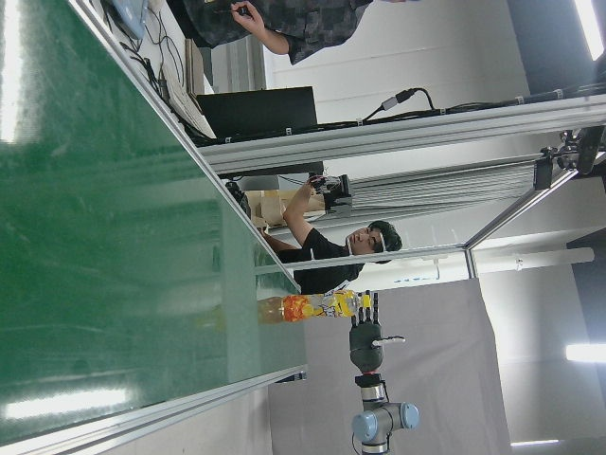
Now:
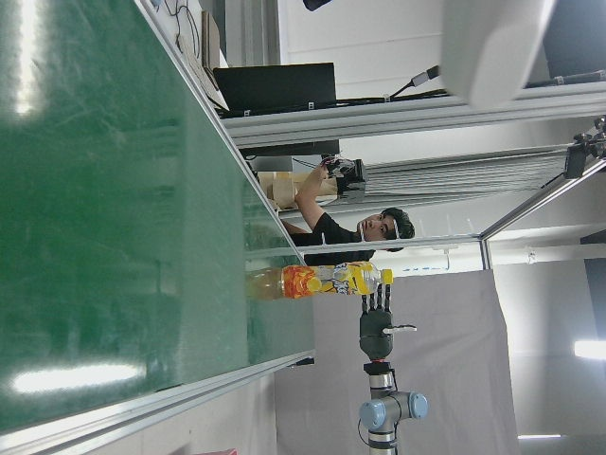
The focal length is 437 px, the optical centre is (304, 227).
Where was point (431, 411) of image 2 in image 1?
[423, 421]
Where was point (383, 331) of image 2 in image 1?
[373, 343]
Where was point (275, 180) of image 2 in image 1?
[262, 198]
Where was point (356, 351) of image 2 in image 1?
[347, 364]
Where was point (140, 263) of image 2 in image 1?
[127, 290]
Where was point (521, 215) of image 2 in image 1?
[501, 224]
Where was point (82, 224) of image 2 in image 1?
[75, 260]
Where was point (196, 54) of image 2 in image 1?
[180, 81]
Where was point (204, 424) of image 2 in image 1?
[197, 442]
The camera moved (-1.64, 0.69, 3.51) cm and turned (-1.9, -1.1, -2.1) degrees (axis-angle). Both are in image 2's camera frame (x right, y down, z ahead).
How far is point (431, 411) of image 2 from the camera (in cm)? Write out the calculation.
In image 1: (423, 421)
Lens distortion: small
Without the rotation = (423, 421) rotated by (1.9, 1.1, 2.1) degrees = (423, 409)
Parallax in x = 423 - 431 = -8 px, too small to triangulate
Depth by eye: about 168.1 cm
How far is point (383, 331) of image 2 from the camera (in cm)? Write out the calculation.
In image 1: (373, 343)
Lens distortion: small
Without the rotation = (373, 343) rotated by (1.9, 1.1, 2.1) degrees = (377, 331)
Parallax in x = 377 - 383 = -6 px, too small to triangulate
Depth by eye: about 143.3 cm
